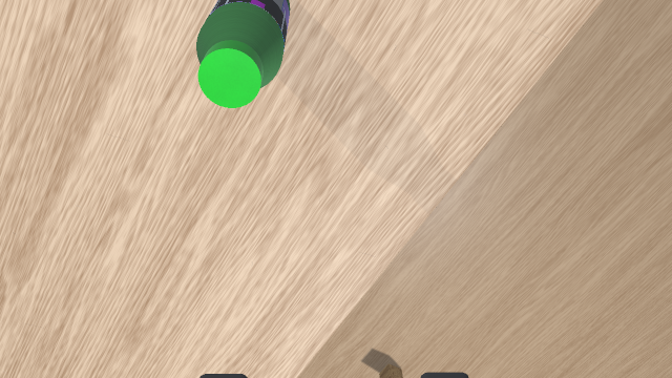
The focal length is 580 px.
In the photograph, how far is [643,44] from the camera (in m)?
1.27

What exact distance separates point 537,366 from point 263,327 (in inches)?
58.97

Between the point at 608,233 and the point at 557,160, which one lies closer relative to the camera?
the point at 557,160

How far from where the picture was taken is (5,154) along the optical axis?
445 mm

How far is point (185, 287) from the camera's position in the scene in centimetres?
51.8

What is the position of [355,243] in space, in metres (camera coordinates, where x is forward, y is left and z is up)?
(0.497, -0.017, -0.047)

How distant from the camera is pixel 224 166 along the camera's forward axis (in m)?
0.46

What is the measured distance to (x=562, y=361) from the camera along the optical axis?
5.883ft

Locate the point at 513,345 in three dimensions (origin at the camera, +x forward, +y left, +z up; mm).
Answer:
(1752, -539, -476)

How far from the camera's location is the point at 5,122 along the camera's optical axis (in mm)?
431

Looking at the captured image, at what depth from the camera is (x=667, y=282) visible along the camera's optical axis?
163.6cm

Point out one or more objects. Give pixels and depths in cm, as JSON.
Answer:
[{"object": "bottle", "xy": [240, 48], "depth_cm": 27.2}]

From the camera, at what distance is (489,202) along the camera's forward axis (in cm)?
147.8

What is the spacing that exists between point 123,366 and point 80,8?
348 millimetres

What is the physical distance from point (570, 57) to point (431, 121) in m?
0.99

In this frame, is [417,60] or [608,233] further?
[608,233]

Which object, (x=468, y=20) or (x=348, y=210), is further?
(x=348, y=210)

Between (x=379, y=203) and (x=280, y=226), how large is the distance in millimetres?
85
